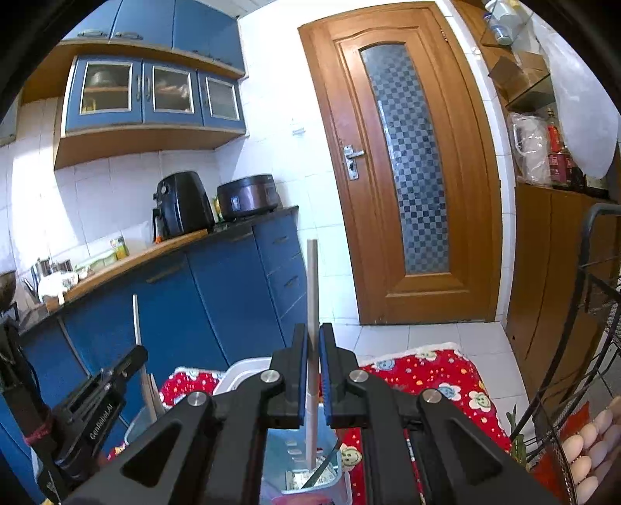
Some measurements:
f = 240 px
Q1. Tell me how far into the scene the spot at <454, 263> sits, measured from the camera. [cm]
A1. approximately 110.5 cm

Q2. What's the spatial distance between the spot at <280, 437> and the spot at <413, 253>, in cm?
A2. approximately 118.3 cm

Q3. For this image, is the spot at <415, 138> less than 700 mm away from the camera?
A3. no

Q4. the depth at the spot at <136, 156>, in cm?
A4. approximately 89.3 cm

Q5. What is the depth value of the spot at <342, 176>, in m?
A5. approximately 1.168 m

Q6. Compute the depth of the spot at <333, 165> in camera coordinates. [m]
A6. approximately 1.167 m

